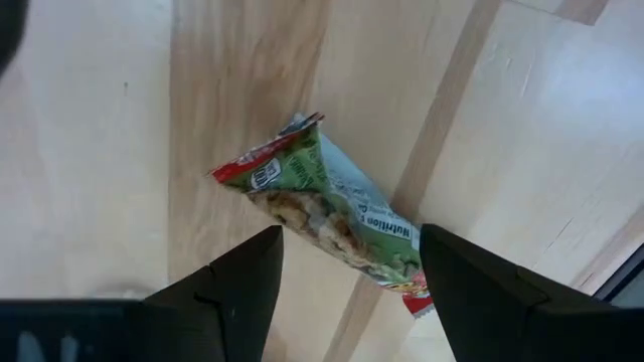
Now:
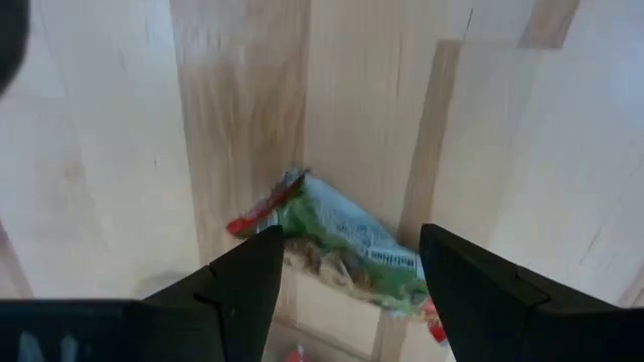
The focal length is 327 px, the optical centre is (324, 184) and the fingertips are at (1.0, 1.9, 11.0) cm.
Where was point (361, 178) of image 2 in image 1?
[368, 136]
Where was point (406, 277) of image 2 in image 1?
[401, 246]
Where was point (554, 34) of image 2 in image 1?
[588, 11]
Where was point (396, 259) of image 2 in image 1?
[392, 228]
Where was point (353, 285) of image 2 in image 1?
[352, 251]
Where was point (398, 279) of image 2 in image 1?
[394, 248]
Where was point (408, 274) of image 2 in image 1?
[403, 243]
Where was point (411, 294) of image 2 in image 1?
[404, 265]
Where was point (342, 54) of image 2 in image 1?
out of view
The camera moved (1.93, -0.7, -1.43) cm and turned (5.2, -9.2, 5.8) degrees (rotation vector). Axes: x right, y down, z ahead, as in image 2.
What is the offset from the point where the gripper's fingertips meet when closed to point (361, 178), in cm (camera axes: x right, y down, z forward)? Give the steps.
Match in image 1: (368, 136)
Lens distortion: small
Corrected for the turn = (368, 136) rotated by (-5.2, 9.2, -5.8) degrees = (419, 158)
Parallax in x = 419 - 361 = 58 px
Pixels from centre = 419 - 324 = 95 px
Depth = (focal length * move right - pixels from centre * move ahead) / parallax = (327 * 1.93 - 95 * (-1.43)) / 58 = (631.11 - (-135.85)) / 58 = 766.96 / 58 = 13.2 cm
Right of the camera = (x - centre x) * depth / focal length = (361 - 324) * 13.2 / 327 = 1.5 cm
Down from the camera = (y - centre y) * depth / focal length = (178 - 184) * 13.2 / 327 = -0.2 cm
From the fingertips = (right, down, depth) - fingertips = (1.5, -0.2, 13.2) - (1.0, 1.9, 11.0) = (0.5, -2.1, 2.2) cm
Between the fingers? no
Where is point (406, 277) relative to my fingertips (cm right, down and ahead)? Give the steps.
Match in image 1: (401, 246)
Lens distortion: small
Corrected for the turn = (401, 246) rotated by (-5.2, 9.2, -5.8) degrees = (469, 270)
Parallax in x = 469 - 406 = 63 px
Pixels from centre = 469 - 324 = 145 px
Depth = (focal length * move right - pixels from centre * move ahead) / parallax = (327 * 1.93 - 145 * (-1.43)) / 63 = (631.11 - (-207.35)) / 63 = 838.46 / 63 = 13.3 cm
Right of the camera = (x - centre x) * depth / focal length = (406 - 324) * 13.3 / 327 = 3.3 cm
Down from the camera = (y - centre y) * depth / focal length = (277 - 184) * 13.3 / 327 = 3.8 cm
From the fingertips = (right, down, depth) - fingertips = (3.3, 3.8, 13.3) - (1.0, 1.9, 11.0) = (2.3, 1.9, 2.3) cm
Between the fingers? no
